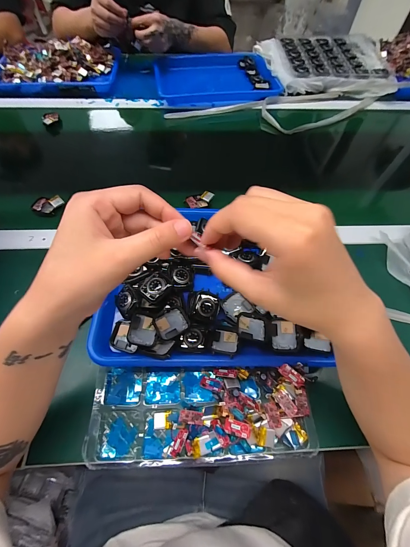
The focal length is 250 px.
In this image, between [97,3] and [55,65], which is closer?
[97,3]

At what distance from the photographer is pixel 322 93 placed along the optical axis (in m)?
0.677

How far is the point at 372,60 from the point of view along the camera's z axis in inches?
26.99

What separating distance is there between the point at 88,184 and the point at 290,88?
1.337m

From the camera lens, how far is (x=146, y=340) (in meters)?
0.306

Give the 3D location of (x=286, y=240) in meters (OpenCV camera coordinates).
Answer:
(0.044, -0.018, 0.135)

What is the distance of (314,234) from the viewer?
13.2 cm

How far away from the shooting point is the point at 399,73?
726mm

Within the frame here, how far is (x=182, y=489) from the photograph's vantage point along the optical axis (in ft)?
1.378

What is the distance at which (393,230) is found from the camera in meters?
0.438

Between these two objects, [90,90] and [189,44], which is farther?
[189,44]

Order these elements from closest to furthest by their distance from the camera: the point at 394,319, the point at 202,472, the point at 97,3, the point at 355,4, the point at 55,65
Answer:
the point at 394,319 < the point at 202,472 < the point at 97,3 < the point at 55,65 < the point at 355,4

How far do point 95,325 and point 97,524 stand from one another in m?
0.318

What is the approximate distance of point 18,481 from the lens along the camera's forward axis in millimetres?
643

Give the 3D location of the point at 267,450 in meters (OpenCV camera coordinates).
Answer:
(0.071, 0.200, 0.281)

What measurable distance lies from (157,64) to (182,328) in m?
0.781

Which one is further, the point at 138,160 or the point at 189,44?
the point at 138,160

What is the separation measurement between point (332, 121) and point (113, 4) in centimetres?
60.7

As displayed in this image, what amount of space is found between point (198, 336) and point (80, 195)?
0.705 feet

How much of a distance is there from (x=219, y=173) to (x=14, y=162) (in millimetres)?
1297

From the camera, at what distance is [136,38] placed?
66.4cm

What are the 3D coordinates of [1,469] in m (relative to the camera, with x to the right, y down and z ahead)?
(-0.184, 0.177, 0.225)

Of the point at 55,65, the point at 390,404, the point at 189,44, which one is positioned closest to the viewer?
the point at 390,404
